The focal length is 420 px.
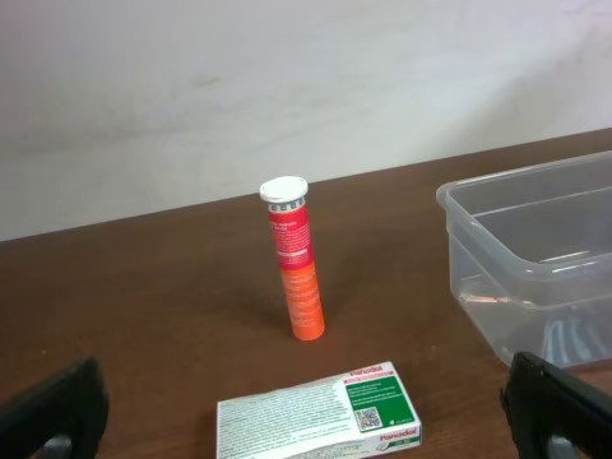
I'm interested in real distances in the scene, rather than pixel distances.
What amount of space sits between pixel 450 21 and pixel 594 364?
464mm

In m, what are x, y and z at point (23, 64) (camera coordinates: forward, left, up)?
(0.517, 0.354, 0.207)

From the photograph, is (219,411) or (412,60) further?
(412,60)

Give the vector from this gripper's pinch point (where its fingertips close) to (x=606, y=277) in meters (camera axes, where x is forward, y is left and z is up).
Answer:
(0.145, -0.177, 0.006)

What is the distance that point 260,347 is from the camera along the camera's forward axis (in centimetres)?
35.1

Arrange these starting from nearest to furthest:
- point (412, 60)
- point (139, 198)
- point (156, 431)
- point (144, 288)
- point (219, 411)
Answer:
point (219, 411) < point (156, 431) < point (144, 288) < point (412, 60) < point (139, 198)

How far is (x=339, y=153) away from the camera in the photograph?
62.3 cm

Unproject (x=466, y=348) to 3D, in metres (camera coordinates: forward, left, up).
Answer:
(0.318, -0.124, -0.092)

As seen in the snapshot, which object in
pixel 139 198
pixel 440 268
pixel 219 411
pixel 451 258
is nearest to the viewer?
pixel 219 411

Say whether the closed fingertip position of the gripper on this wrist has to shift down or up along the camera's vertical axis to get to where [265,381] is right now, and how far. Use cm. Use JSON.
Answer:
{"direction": "down", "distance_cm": 8.4}

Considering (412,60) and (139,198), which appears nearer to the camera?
(412,60)

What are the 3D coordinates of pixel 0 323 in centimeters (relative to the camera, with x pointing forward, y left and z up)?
(43.8, 32.5, -10.0)

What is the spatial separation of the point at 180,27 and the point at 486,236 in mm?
454

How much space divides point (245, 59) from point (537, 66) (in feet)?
1.390

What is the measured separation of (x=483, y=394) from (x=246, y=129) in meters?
0.449

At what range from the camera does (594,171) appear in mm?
353

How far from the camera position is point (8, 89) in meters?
0.527

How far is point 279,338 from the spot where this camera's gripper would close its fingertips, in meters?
0.270

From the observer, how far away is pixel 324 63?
0.561 m

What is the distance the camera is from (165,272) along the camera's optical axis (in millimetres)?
477

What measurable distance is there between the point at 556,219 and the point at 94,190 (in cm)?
58.2

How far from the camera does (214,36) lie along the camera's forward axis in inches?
20.81

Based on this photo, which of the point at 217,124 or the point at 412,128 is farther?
the point at 412,128

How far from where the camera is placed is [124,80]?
0.540m

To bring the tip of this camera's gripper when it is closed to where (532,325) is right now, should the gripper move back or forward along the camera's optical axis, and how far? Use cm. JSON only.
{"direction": "forward", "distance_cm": 16.6}

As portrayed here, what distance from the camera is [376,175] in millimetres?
628

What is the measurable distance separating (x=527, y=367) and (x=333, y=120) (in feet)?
1.789
